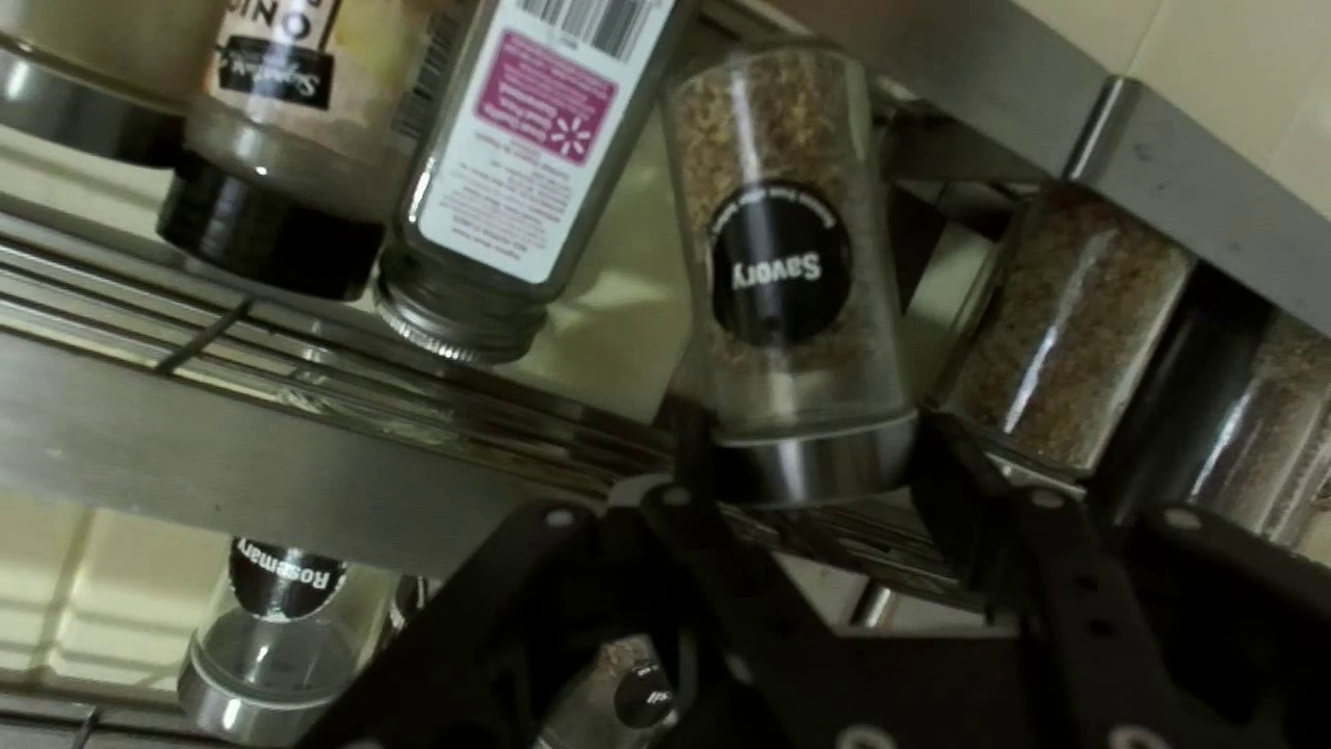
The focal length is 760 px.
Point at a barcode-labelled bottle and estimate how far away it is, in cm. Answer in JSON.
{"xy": [530, 157], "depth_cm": 16.3}
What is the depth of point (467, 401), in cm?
21.1
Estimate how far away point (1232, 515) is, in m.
0.24
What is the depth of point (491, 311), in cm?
18.1
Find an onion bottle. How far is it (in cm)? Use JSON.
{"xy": [302, 135], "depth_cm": 15.5}
